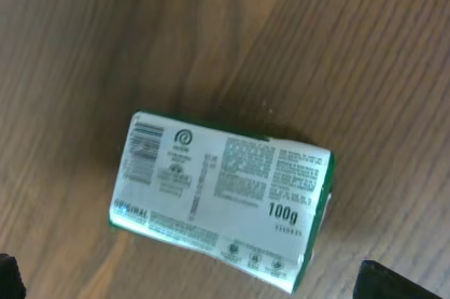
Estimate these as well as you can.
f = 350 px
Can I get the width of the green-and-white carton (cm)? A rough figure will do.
5

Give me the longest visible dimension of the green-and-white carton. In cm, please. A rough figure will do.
9

